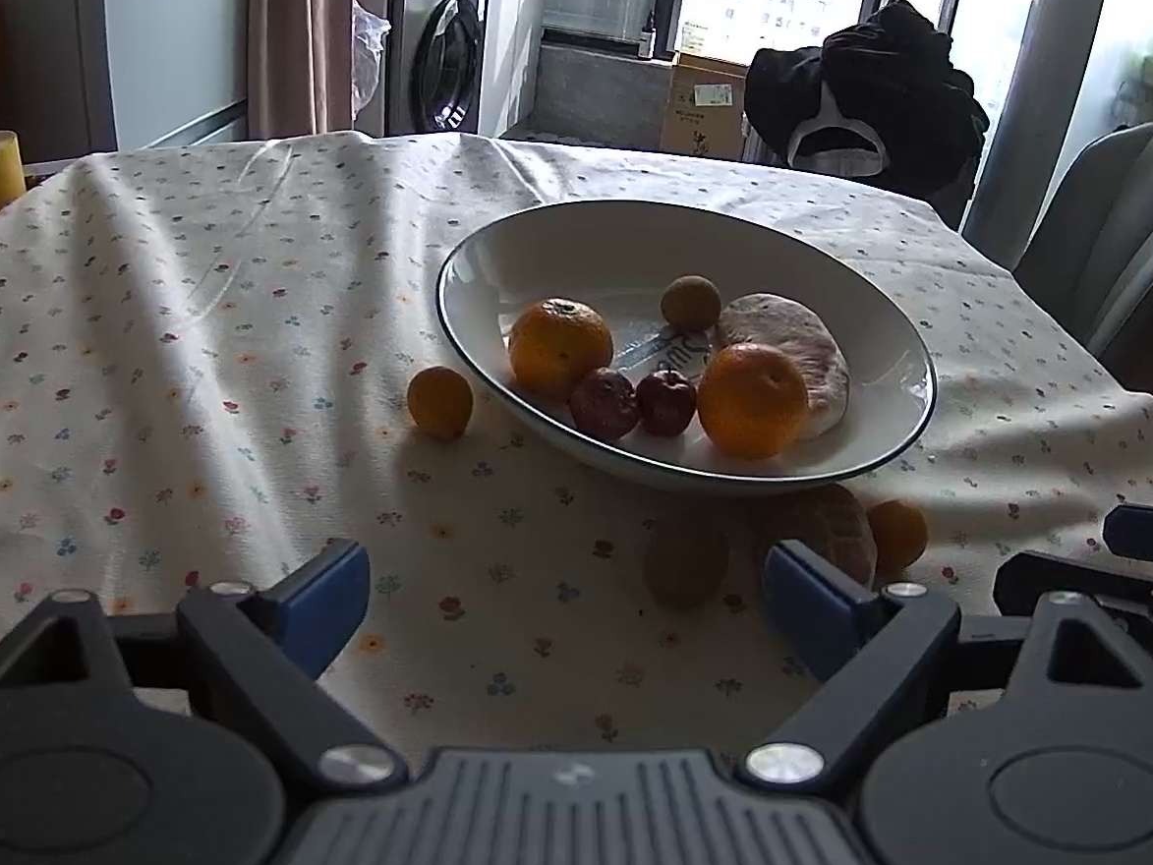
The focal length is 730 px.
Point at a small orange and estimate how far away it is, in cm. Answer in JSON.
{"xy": [440, 400], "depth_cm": 26.5}
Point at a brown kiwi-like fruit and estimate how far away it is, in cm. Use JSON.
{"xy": [690, 302], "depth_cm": 33.2}
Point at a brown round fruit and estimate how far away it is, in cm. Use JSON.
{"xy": [685, 560], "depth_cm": 21.7}
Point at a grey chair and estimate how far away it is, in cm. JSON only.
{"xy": [1140, 233], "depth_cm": 89.6}
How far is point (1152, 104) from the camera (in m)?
0.976
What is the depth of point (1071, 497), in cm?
28.0
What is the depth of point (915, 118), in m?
1.108
